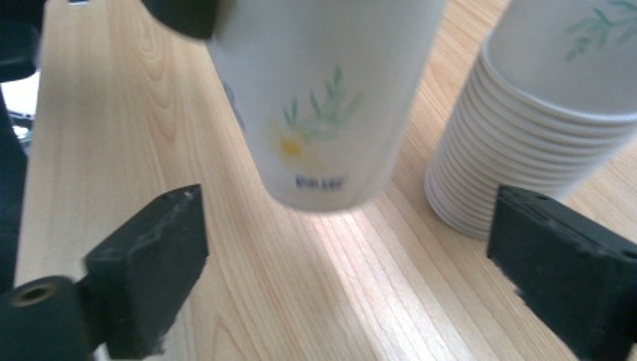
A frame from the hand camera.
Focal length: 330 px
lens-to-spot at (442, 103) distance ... 0.270 meters
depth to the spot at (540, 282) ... 0.075 meters
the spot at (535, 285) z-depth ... 0.076 meters
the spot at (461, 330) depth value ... 0.167 meters
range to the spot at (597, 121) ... 0.119 meters
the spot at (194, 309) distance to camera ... 0.174 meters
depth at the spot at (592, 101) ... 0.114 meters
